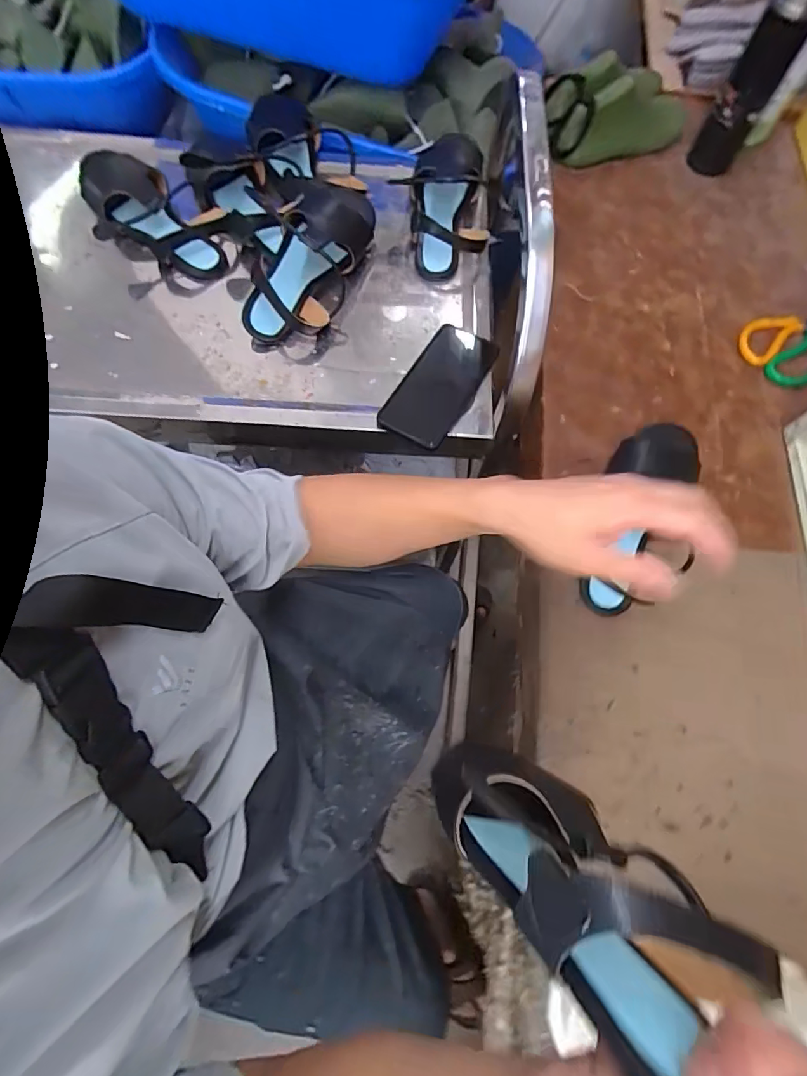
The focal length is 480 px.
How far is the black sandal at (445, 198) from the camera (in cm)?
62.8
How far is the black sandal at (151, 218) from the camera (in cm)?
61.8
